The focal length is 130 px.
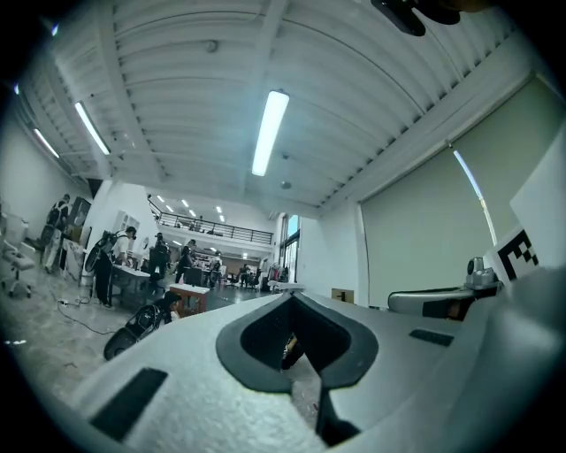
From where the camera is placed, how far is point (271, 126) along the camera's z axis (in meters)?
1.154

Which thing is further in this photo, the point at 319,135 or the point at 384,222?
the point at 384,222

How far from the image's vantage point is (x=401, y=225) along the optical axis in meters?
1.541

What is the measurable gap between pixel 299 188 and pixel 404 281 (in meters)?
2.361

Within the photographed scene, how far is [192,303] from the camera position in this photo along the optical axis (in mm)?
1653

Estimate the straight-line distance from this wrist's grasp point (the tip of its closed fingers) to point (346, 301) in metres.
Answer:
2.299

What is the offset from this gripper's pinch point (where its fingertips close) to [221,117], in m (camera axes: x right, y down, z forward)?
(-0.835, -1.425, 1.188)

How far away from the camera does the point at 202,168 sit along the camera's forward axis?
216.6 cm

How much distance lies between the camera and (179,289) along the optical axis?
164.4 cm

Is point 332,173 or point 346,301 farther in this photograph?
point 332,173

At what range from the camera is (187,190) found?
2443 millimetres

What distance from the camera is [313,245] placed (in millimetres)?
3347

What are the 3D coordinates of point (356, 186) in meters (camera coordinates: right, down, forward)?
(1.175, -0.698, 2.099)

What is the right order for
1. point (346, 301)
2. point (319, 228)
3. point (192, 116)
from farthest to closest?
point (319, 228) > point (346, 301) > point (192, 116)

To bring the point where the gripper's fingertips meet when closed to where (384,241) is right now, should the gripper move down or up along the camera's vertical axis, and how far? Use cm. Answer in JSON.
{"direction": "down", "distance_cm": 15.8}

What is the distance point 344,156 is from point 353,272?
5.958ft

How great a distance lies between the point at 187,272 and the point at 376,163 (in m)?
4.318

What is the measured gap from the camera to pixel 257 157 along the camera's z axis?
1.556 meters

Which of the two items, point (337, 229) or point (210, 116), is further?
point (337, 229)

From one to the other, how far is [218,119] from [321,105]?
1.257 meters

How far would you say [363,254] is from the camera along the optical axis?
1.994 m

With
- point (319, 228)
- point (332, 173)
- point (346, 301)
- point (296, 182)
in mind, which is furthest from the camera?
point (319, 228)

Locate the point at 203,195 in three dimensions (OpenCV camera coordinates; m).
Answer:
(-1.778, -0.658, 2.537)

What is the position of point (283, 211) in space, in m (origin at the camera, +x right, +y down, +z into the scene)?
(-0.101, -0.361, 3.001)

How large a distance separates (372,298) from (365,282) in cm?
27.2

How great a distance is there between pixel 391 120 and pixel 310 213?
2.398m

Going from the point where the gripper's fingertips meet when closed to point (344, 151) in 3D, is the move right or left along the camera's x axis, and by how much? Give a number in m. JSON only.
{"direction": "right", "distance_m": 0.814}
